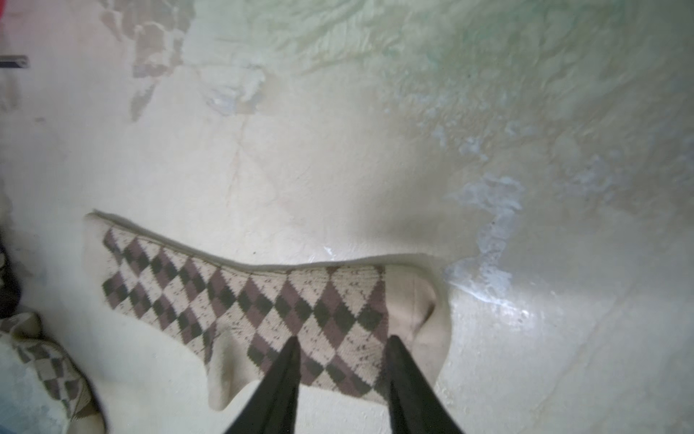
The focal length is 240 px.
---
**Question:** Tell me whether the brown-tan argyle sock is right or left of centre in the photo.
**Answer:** Left

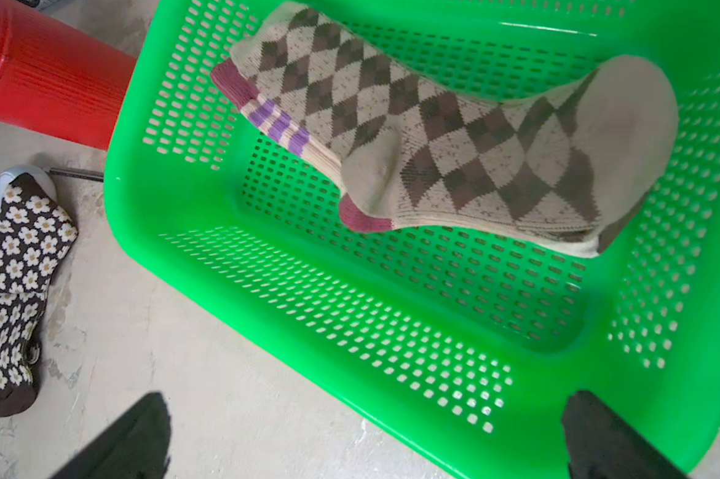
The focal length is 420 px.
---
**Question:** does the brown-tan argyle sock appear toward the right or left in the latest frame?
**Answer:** Right

